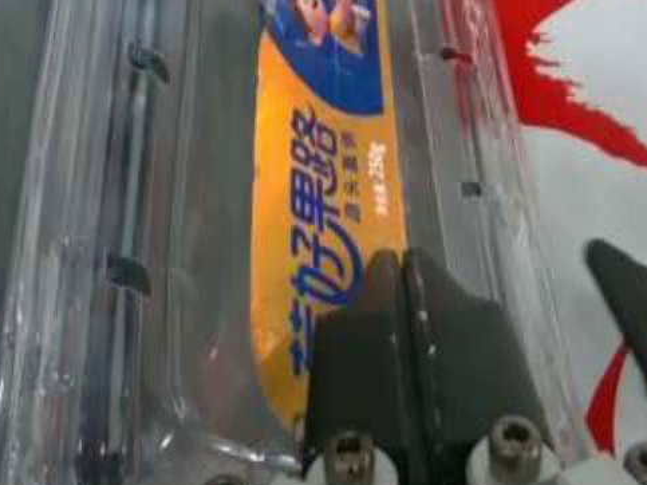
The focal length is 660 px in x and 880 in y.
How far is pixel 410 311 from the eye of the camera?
0.126 m

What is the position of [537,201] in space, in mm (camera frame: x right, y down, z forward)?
(90, -13, 270)

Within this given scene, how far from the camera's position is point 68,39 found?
0.144m

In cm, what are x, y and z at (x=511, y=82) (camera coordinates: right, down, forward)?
(8.3, -5.3, 28.6)

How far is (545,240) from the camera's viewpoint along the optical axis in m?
0.265

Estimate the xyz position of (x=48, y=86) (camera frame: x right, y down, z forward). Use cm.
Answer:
(-5.7, -2.4, 13.8)

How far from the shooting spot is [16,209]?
125 mm

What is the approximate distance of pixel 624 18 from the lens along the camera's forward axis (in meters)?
0.249

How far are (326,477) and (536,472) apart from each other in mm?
30

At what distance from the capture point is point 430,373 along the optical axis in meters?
0.110

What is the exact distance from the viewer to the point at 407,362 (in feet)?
0.378

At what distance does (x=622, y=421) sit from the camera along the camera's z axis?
0.765 ft

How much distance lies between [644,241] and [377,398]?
0.167 metres

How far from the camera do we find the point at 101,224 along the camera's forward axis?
137 mm

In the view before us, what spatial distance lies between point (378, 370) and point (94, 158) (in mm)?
70

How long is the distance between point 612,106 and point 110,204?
0.193 metres
